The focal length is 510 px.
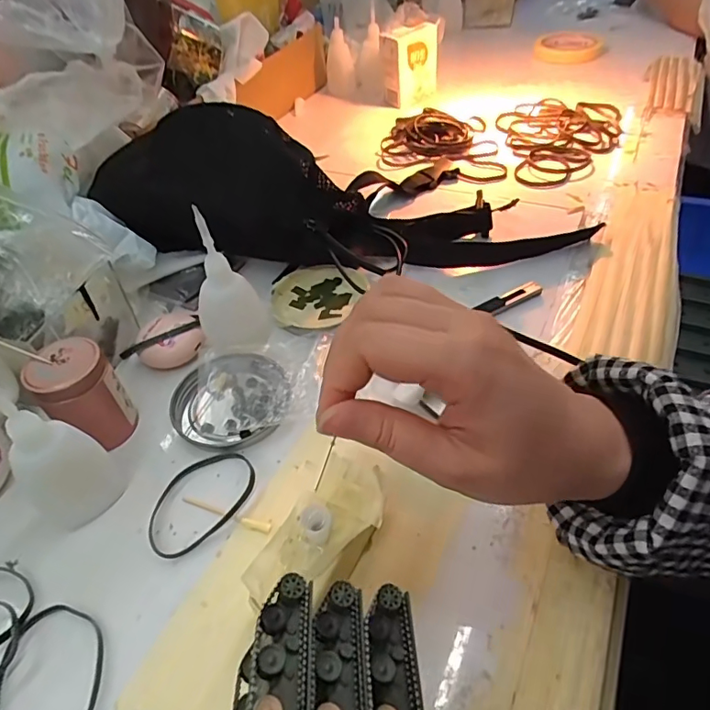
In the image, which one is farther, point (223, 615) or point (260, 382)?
point (260, 382)

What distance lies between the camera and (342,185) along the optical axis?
580 mm

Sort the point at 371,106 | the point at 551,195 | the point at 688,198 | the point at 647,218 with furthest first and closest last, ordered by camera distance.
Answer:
the point at 371,106 > the point at 688,198 > the point at 551,195 > the point at 647,218

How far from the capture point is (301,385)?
0.344 m

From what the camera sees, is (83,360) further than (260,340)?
No

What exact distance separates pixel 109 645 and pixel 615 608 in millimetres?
246

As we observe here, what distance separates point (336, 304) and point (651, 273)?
9.98 inches

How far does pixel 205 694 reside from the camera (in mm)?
236

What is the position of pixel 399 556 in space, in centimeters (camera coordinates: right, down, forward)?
(2.4, 10.7, 27.3)

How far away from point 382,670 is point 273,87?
722 mm

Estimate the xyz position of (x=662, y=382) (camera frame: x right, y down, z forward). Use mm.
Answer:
(133, 12, 221)

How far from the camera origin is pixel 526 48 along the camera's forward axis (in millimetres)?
845

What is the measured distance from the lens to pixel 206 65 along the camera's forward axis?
56.4cm

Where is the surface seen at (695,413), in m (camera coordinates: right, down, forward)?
(0.140, 0.024, 0.211)

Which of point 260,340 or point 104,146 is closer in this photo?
point 260,340

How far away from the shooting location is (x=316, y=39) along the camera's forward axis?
0.720 meters

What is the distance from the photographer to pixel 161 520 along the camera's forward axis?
298mm

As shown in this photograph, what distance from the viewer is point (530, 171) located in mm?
538

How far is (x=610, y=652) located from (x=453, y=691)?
7.4cm

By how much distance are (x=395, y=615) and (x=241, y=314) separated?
0.237 metres

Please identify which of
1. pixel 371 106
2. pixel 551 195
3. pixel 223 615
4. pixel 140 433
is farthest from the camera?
pixel 371 106

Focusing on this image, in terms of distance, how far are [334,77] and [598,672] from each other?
75.8 cm

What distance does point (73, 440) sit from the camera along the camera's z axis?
281 mm
